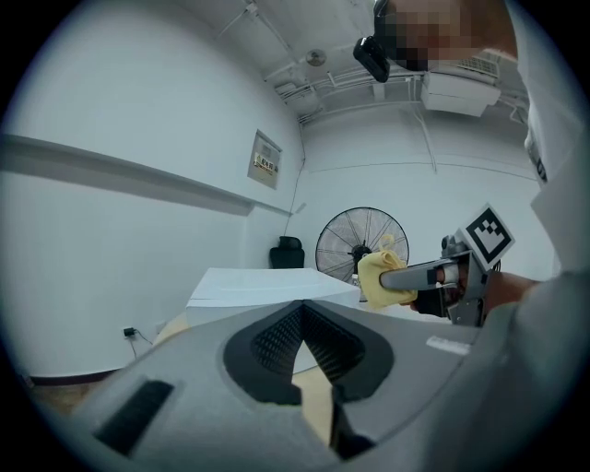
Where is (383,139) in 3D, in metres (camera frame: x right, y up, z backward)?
(1.130, 1.245, -1.459)

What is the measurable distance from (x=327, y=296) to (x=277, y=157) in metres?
1.744

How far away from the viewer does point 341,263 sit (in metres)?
1.146

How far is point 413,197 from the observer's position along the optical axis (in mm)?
1295

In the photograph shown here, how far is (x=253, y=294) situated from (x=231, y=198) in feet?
3.985

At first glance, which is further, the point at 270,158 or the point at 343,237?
the point at 270,158

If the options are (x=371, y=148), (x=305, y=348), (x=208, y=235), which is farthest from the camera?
(x=371, y=148)

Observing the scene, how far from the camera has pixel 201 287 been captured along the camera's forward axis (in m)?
0.298

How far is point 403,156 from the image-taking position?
1.347 metres

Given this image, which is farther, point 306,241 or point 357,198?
point 306,241

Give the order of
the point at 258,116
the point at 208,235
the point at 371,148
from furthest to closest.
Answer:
the point at 371,148, the point at 258,116, the point at 208,235

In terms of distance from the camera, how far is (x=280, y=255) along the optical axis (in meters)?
1.635

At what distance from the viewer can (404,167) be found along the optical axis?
1.348 metres

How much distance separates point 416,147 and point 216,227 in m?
2.449

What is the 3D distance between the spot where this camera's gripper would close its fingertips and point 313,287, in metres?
0.316

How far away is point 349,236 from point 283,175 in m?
1.154

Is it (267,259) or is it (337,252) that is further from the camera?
(267,259)

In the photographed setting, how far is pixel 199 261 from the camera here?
1.033 meters

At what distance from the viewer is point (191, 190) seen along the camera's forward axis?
37.14 inches

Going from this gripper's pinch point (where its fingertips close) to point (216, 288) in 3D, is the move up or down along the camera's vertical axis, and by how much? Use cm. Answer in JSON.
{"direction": "down", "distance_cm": 8.4}

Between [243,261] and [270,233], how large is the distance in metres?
0.449

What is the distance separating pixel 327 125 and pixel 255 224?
6.135ft

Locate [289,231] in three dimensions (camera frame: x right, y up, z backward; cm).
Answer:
(-11.2, 2.9, -190.2)

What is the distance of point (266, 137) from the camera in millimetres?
1390

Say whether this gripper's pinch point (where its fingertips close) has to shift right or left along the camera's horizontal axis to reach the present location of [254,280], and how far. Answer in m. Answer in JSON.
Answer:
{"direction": "left", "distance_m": 0.142}

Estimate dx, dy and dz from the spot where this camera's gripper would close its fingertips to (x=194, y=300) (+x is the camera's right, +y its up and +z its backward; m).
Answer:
(-0.218, -0.082, -0.121)

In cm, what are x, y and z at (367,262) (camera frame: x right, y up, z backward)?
(10.9, -4.5, -20.4)
